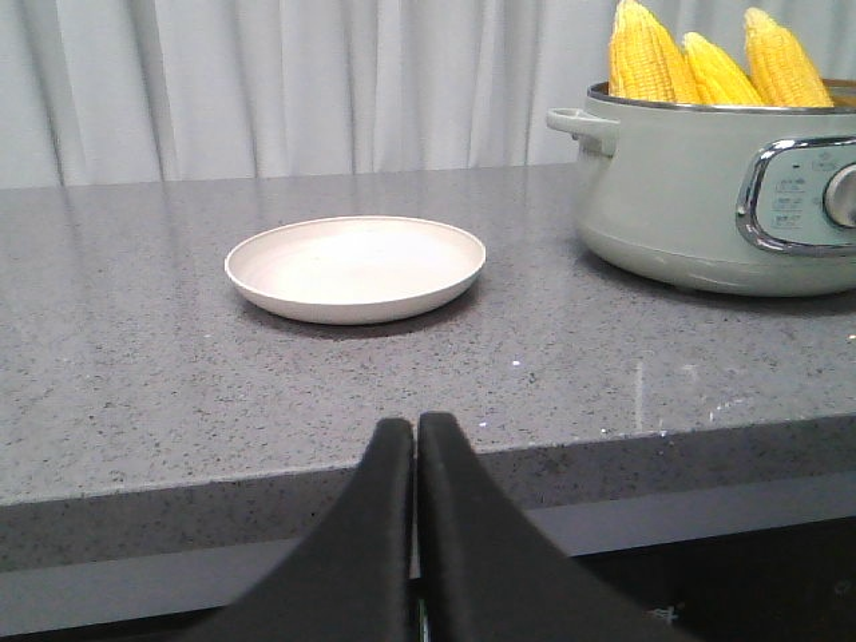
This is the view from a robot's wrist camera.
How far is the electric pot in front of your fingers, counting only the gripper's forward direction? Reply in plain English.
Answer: 32.8 centimetres.
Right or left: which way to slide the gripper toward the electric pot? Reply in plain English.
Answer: Right, judging by the image.
